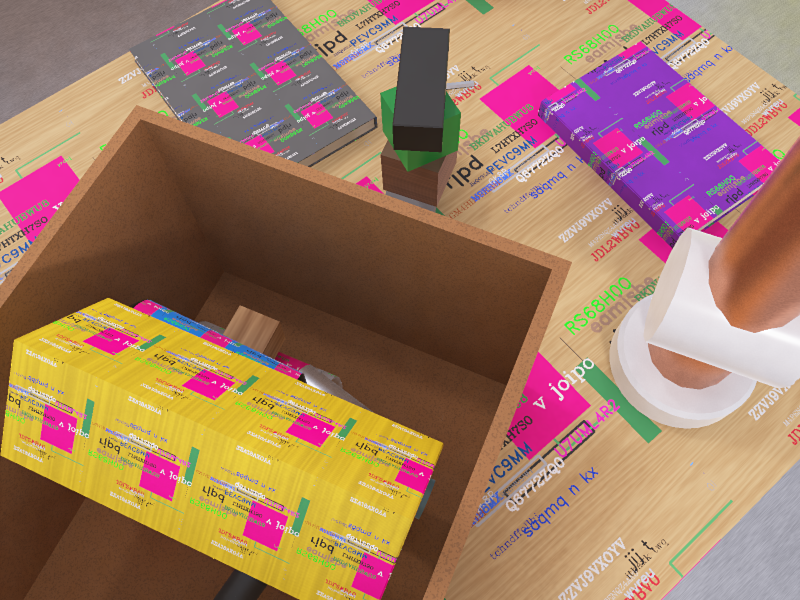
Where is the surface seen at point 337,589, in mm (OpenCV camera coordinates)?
(-30, 140, 335)

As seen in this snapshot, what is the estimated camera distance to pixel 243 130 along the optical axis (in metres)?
0.70

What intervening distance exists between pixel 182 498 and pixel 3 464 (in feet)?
0.61

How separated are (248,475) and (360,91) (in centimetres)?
51.7

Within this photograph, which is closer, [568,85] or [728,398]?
[728,398]

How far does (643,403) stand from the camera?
56.9 cm

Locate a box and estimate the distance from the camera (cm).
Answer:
(217, 451), 32.9 cm

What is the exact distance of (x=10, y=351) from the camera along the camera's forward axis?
1.374 ft

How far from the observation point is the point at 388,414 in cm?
58.9

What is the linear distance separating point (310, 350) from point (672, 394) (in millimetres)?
306

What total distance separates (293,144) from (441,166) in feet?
0.57

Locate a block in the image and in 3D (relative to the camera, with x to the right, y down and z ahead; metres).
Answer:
[421,89], at (0.017, -0.162, 0.535)

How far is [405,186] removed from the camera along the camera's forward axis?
638mm

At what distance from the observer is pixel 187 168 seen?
489mm

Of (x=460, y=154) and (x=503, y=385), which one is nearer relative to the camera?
(x=503, y=385)

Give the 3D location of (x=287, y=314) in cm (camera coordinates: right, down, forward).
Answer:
(-10.2, 1.3, 63.0)

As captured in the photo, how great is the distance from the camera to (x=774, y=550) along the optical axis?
114.9cm

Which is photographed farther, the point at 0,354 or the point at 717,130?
the point at 717,130

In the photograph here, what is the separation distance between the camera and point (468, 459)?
0.57 meters
